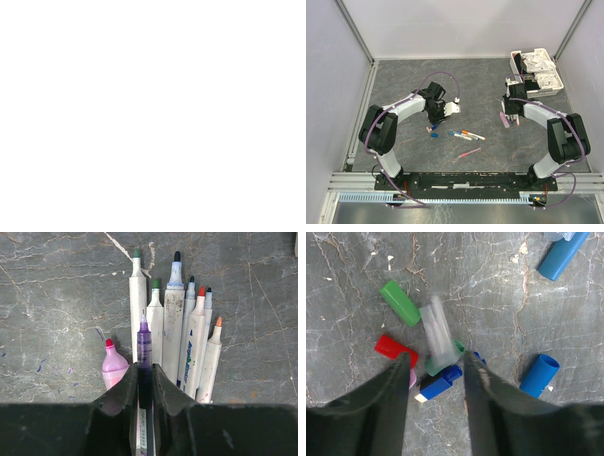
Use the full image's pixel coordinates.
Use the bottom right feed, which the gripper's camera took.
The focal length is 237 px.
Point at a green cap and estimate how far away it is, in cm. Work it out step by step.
Location: (400, 303)
Opposite edges: (385, 284), (416, 322)
Span in the image = sqrt((416 - 385)^2 + (322 - 284)^2) = 49 px
Actual span ≈ 3.1 cm
Distance = focal length * actual span / span in the image = 237 * 3.1 / 49 = 15.0 cm
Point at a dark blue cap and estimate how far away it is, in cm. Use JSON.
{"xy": [454, 373], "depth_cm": 16.9}
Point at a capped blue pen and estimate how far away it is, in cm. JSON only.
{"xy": [565, 246], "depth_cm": 12.6}
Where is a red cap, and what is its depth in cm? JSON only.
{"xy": [393, 348], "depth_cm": 16.5}
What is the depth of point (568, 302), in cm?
15.0
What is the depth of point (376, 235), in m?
0.137
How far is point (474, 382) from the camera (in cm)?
9.8
